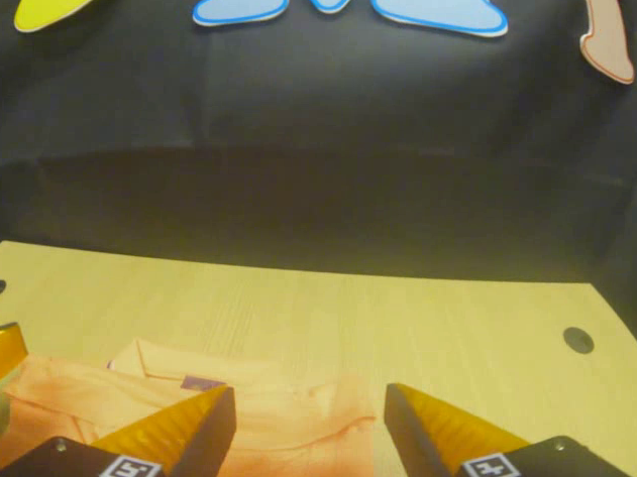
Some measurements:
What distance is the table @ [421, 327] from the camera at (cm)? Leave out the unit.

33

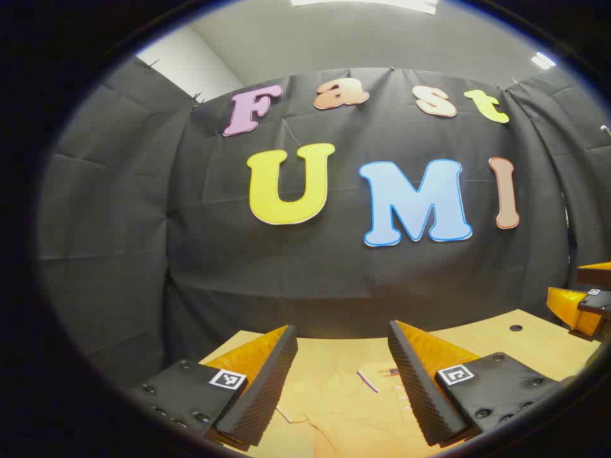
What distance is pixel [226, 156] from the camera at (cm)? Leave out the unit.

83

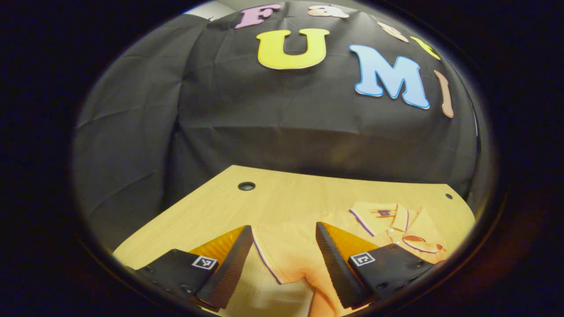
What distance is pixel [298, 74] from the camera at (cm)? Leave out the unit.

43

